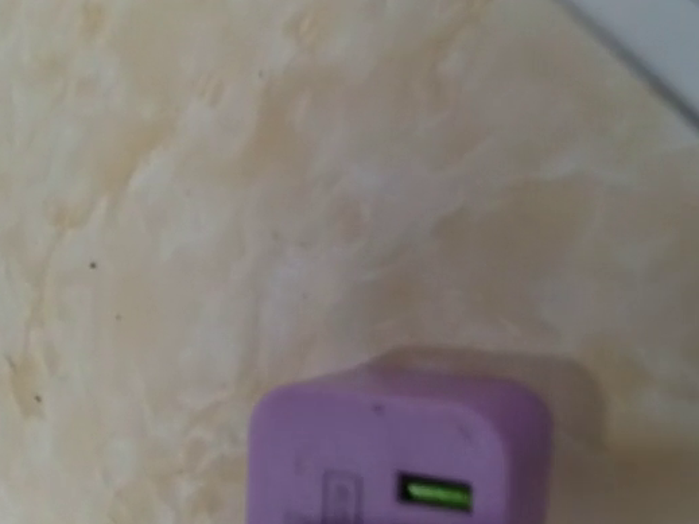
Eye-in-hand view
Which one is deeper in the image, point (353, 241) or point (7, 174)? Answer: Point (7, 174) lies farther out.
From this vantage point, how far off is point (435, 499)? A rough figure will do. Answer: Estimated at 0.11 meters.
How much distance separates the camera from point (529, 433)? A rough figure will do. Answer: It's 0.11 meters away.
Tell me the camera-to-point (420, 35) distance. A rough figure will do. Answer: Roughly 0.15 meters from the viewpoint.
